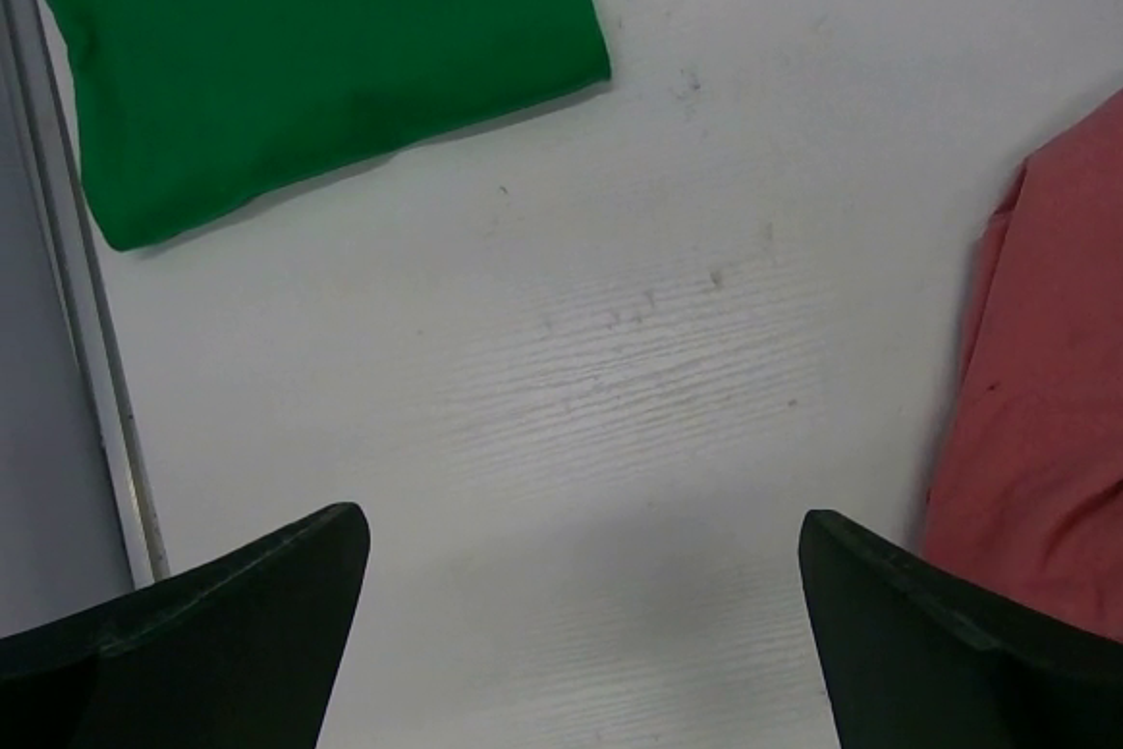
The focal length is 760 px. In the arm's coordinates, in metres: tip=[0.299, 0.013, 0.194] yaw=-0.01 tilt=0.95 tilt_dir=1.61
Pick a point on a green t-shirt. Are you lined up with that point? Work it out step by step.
Green t-shirt: pixel (234, 82)
Where the gripper would land if it went straight down: (627, 503)
Gap right in the picture: about -0.169 m
Gap up in the picture: about 0.179 m
Picture right, in the arm's axes = (cos(yaw), sin(yaw)) = (cos(-0.01), sin(-0.01)) = (1.000, -0.010)
Picture up, in the arm's axes = (-sin(yaw), cos(yaw)) = (0.010, 1.000)
Move = gap right * picture right + gap up * picture up = -0.169 * (1.000, -0.010) + 0.179 * (0.010, 1.000) = (-0.167, 0.181) m
New position = tip + move = (0.299, 0.013) + (-0.167, 0.181) = (0.132, 0.194) m
Distance to move = sqrt((-0.167)^2 + 0.181^2) = 0.246 m
Lined up (within 0.02 m)? 0.246 >= 0.02, so no
